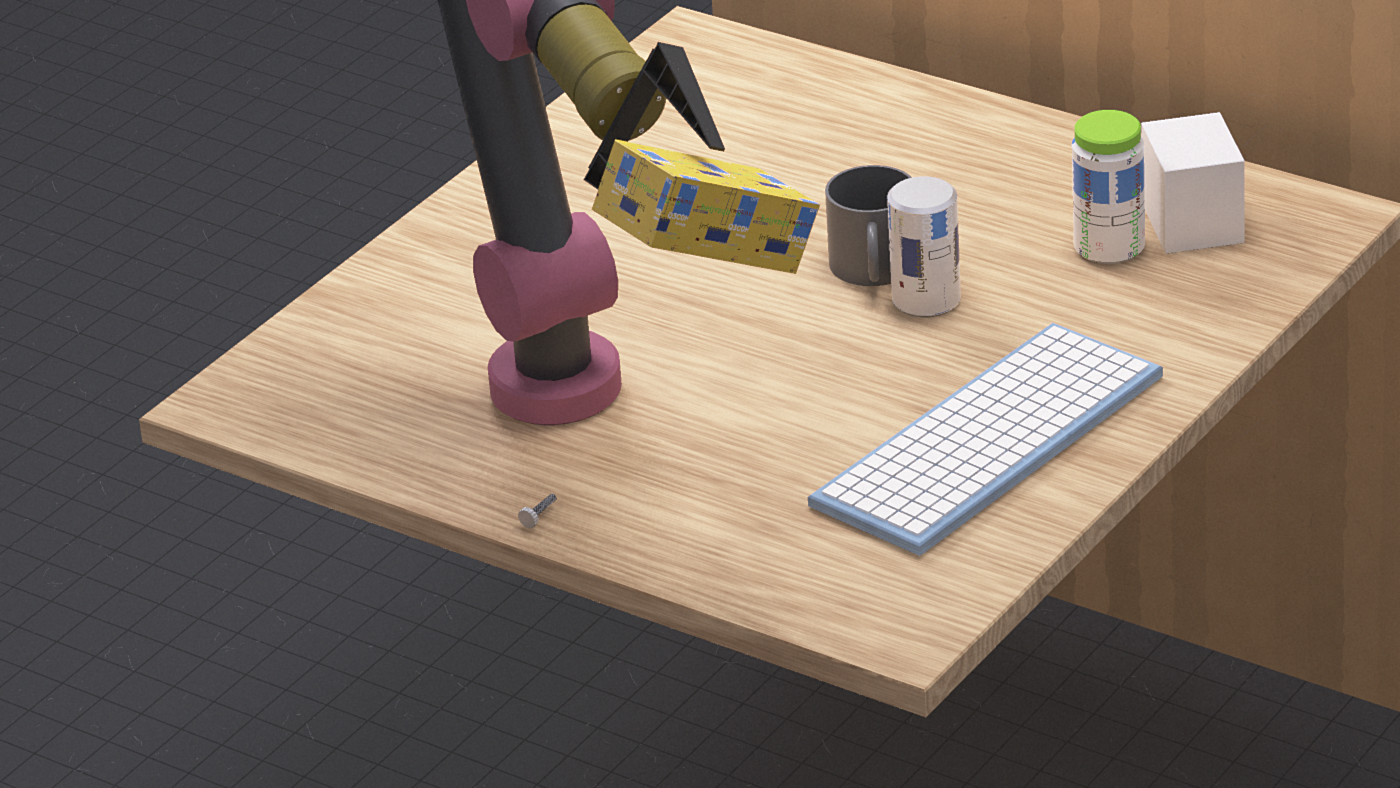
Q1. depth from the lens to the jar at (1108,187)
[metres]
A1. Estimated at 4.55 meters.

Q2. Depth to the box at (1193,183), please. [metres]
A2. 4.57 meters from the camera.

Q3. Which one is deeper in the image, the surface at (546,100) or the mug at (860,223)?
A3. The more distant is the surface at (546,100).

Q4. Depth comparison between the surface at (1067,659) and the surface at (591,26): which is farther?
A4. The surface at (1067,659), I'd say.

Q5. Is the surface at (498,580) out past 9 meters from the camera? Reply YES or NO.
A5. NO.

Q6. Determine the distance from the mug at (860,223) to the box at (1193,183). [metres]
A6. Straight line: 0.32 meters.

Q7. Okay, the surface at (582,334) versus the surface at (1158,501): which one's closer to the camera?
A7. The surface at (582,334), it seems.

